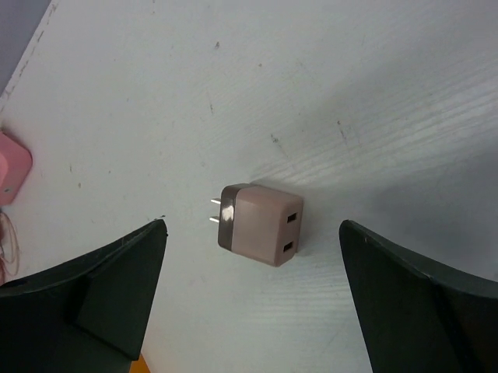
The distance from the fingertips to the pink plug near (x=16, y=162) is 421 mm.
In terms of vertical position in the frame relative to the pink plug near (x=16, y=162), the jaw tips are further down.
